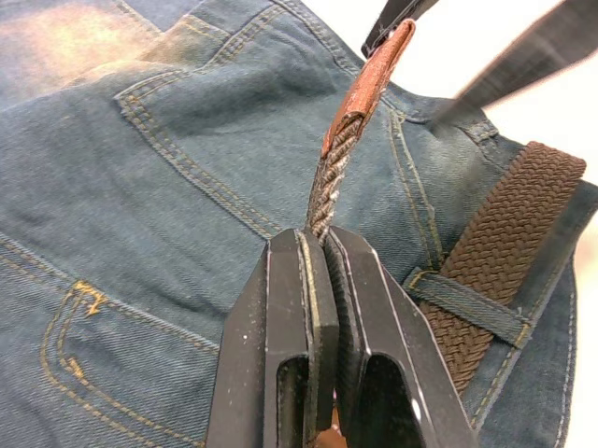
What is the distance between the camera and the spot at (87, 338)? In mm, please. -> Roughly 164 millimeters
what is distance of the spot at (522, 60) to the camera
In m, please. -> Roughly 0.094 meters
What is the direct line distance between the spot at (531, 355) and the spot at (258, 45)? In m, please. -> Roughly 0.253 meters
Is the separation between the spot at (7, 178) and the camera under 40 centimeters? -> Yes
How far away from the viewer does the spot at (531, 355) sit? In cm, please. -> Roughly 16.0 centimeters
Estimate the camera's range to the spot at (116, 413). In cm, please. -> Roughly 14.9 centimeters
